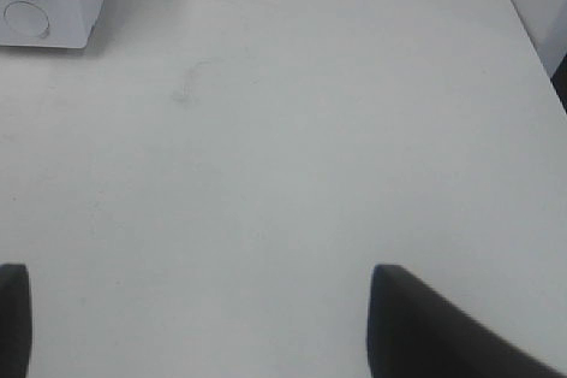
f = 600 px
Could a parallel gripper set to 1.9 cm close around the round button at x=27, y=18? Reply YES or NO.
NO

